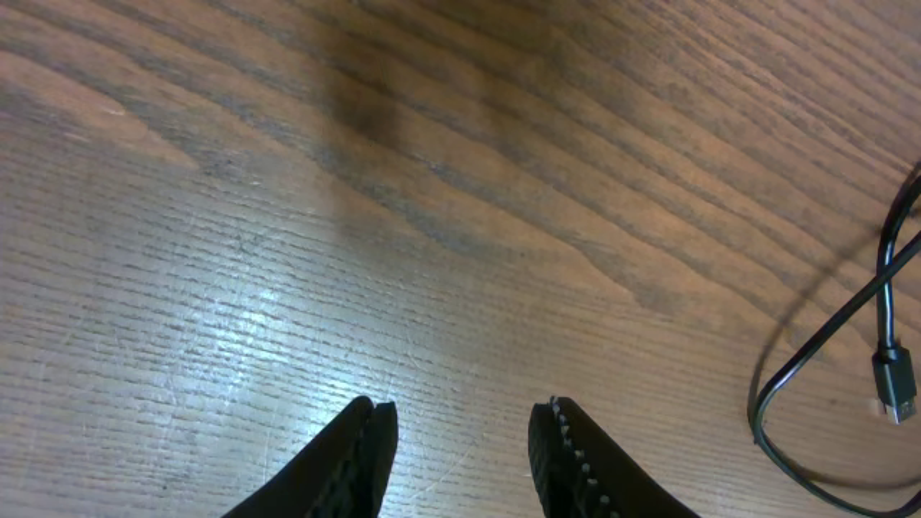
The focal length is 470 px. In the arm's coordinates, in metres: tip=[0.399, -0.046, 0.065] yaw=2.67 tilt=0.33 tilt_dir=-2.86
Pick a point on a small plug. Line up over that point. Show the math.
Small plug: pixel (894, 373)
Going straight down, the gripper lands at: (410, 306)
Error right in the picture ≈ 0.232 m
Error up in the picture ≈ -0.049 m
Picture right, in the arm's axes = (cos(yaw), sin(yaw)) = (cos(2.67), sin(2.67)) = (-0.891, 0.454)
Picture up, in the arm's axes = (-sin(yaw), cos(yaw)) = (-0.454, -0.891)
Move = error right × picture right + error up × picture up = 0.232 × (-0.891, 0.454) + (-0.049) × (-0.454, -0.891) = (-0.184, 0.149) m
Target = tip + move = (0.399, -0.046) + (-0.184, 0.149) = (0.215, 0.103) m
Distance to move = √((-0.184)² + 0.149²) = 0.237 m
Lined up before moving (within 0.02 m)? 0.237 ≥ 0.02, so no
